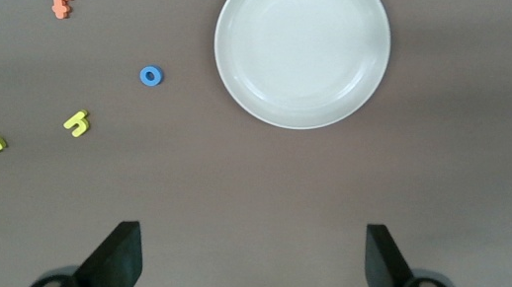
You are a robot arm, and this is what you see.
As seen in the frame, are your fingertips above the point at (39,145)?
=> No.
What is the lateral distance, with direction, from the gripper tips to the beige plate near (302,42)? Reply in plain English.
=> The left/right displacement of the beige plate near (302,42) relative to the tool tip is 3.8 cm to the right.
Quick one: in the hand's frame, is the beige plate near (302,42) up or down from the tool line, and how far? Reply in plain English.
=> In gripper coordinates, the vertical correction needed to align with the beige plate near (302,42) is 8.5 cm up.
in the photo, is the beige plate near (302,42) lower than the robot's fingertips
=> No.
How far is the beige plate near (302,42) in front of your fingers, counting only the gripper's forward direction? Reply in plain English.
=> Counting only the direction the gripper points, the beige plate near (302,42) is ahead of the jaw tips by 29.8 cm.
